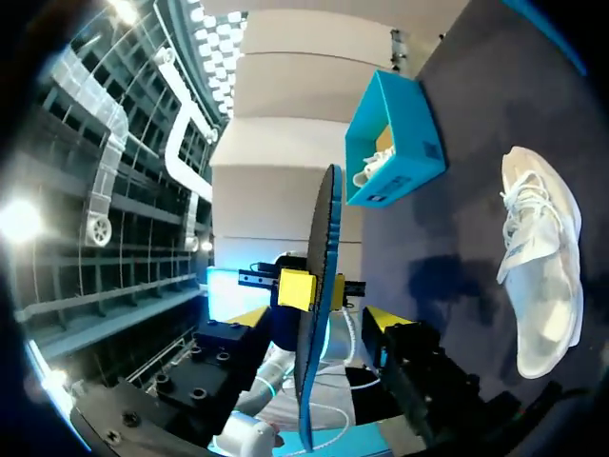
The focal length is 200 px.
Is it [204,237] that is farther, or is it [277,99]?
[204,237]

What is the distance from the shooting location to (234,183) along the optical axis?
1.652m

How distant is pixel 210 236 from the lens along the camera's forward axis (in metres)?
7.355

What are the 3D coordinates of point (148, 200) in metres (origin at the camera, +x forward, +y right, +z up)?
(4.686, -5.419, 1.088)

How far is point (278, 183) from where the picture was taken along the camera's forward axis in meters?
1.695

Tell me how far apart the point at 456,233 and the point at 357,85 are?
218.8cm

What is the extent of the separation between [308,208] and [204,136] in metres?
6.665

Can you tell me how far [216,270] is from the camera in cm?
151.7

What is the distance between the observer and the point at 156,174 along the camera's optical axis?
492.1 cm

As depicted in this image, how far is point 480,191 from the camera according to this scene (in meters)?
0.275

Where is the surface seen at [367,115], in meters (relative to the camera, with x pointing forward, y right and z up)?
(0.587, 0.171, 0.406)

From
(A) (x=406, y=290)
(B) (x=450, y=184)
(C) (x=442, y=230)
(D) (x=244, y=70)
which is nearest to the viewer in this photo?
(B) (x=450, y=184)

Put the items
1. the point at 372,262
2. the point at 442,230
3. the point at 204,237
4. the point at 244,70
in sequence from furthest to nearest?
the point at 204,237, the point at 244,70, the point at 372,262, the point at 442,230

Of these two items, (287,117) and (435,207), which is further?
(287,117)

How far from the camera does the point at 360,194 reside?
0.588 meters

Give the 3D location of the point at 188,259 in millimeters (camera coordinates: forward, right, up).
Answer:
(7248, -5488, -1071)

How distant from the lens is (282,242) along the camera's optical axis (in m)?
1.879

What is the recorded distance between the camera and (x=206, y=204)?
24.051ft

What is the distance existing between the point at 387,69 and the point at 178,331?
9.640m

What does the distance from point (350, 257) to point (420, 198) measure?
1491 millimetres

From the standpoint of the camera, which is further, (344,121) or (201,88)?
(201,88)

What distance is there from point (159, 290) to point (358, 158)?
8041 mm

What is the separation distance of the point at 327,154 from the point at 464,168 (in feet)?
5.119
